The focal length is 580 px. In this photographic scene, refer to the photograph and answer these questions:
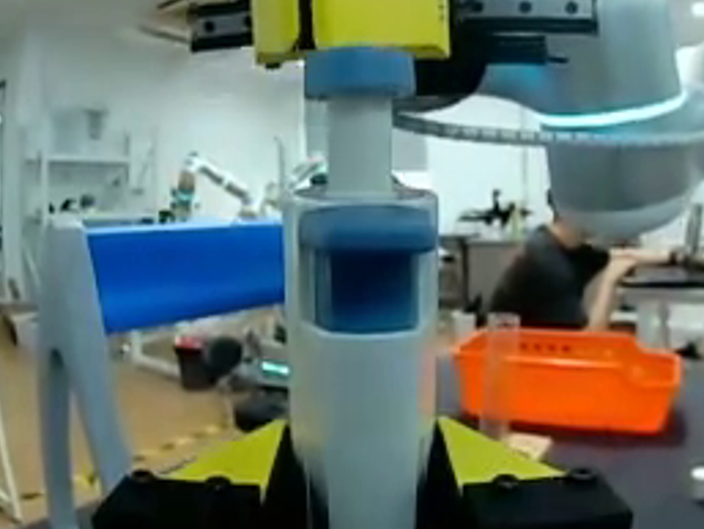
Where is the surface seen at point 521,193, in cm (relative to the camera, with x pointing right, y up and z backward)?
(164.7, 67.2, -545.1)

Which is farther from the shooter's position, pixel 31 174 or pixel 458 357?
pixel 31 174

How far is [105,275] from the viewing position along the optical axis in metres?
0.342

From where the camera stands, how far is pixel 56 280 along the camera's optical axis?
1.052ft

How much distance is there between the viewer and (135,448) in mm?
2345

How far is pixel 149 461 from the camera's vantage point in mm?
2229

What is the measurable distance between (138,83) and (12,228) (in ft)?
5.901

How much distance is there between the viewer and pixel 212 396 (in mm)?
3090

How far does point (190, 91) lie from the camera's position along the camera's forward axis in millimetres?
5533

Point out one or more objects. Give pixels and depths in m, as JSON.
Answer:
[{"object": "pipette", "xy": [362, 450], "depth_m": 0.097}]

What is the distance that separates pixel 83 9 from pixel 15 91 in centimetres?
97.6

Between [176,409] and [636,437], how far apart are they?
2619mm

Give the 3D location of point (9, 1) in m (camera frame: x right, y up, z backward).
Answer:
(-2.601, 1.910, -3.497)

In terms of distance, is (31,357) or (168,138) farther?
(168,138)

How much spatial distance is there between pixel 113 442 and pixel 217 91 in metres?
5.974

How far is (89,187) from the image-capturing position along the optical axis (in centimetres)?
467.1

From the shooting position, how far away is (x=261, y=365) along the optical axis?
310.1 centimetres

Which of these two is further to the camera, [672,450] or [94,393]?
[672,450]
